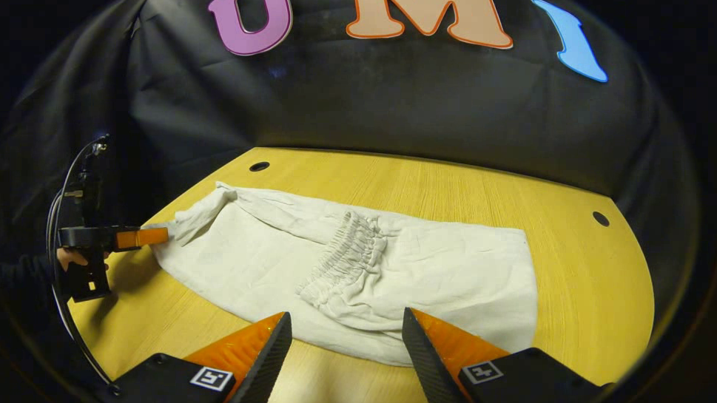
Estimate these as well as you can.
Q: What's the front-to-back distance from the spot at (x=285, y=276) to the spot at (x=448, y=194), relative to the camera?
A: 6.7 inches
Q: Is the spot at (x=357, y=288) more remote from the camera than the spot at (x=276, y=131)? Return a boolean.
A: False
Q: How far away does the spot at (x=317, y=160) sit from the point where this was shot?
A: 24.7 inches
Q: Compute the depth of the spot at (x=210, y=209) in camera coordinates.
A: 14.5 inches
Q: Roughly how far is the spot at (x=357, y=288) from the spot at (x=276, y=131) in the actual scene?
A: 22.9 inches
Q: Give the depth of the spot at (x=417, y=367) relative to the camera.
A: 3.9 inches
